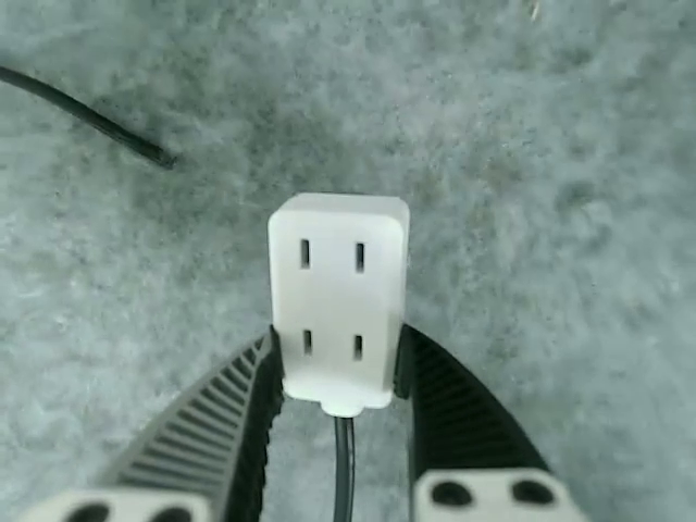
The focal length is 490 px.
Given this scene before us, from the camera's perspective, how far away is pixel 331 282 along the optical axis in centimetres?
11.0

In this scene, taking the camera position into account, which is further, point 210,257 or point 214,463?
point 210,257

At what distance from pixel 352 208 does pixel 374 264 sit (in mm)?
13

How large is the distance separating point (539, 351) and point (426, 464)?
3.16 inches

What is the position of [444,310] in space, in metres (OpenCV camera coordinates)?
(0.031, 0.016, 0.143)

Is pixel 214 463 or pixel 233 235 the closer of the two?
pixel 214 463

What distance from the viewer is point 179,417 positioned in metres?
0.092

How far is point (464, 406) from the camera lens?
0.303ft

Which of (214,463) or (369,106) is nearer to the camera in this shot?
(214,463)

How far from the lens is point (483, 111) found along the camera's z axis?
0.123m

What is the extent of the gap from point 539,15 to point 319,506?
6.65 inches

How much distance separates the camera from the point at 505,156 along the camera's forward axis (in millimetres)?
127

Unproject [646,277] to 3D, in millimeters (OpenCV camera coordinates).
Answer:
(85, 6, 137)

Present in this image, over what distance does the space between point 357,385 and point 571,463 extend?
0.287 feet

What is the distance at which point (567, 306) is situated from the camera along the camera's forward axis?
14.0 centimetres

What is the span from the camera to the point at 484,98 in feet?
0.400

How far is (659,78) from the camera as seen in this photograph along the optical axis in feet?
0.387

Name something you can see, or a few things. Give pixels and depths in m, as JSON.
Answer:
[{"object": "white outlet socket", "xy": [338, 287], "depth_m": 0.110}]
